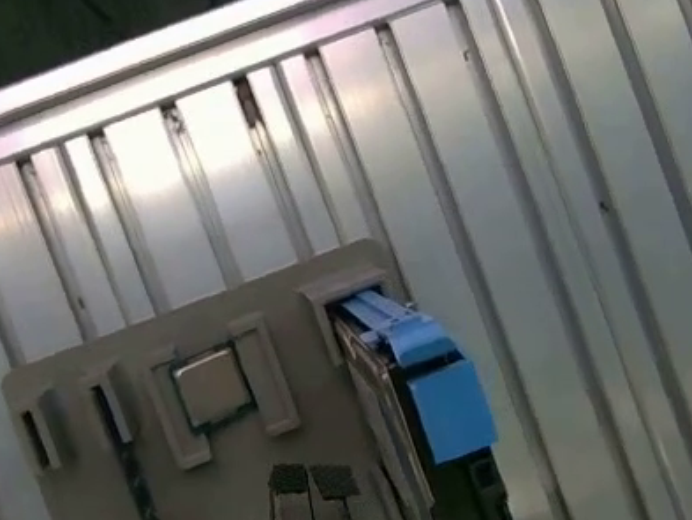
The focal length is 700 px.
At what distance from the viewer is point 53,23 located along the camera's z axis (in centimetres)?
111.9

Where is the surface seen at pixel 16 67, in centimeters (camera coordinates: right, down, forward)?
(-55.7, -32.6, 111.5)

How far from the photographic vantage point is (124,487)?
0.348 metres

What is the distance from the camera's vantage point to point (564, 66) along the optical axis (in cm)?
38.3

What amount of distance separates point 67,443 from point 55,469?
1.6cm

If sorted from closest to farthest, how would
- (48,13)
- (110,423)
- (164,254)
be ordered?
(110,423) < (164,254) < (48,13)

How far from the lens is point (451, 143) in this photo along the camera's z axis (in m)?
0.377

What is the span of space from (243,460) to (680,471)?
23.5cm

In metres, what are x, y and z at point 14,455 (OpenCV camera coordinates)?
(-0.172, 0.102, 0.349)

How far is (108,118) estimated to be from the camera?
1.144 ft

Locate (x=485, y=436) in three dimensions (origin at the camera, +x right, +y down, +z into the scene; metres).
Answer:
(0.041, 0.052, 0.216)

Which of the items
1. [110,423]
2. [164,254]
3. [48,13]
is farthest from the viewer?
[48,13]

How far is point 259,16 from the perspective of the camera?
14.01 inches

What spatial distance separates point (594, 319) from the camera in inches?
15.41

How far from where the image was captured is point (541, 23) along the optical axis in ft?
1.256

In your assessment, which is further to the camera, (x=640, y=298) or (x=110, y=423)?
(x=640, y=298)

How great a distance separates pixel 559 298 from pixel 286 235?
5.93 inches

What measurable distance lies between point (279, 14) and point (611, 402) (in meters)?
0.271

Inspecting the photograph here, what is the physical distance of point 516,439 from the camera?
387 mm

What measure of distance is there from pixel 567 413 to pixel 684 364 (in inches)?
2.71

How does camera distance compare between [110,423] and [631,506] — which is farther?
[631,506]

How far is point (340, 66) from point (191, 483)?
22.9 cm

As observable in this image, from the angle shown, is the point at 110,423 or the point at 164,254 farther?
the point at 164,254
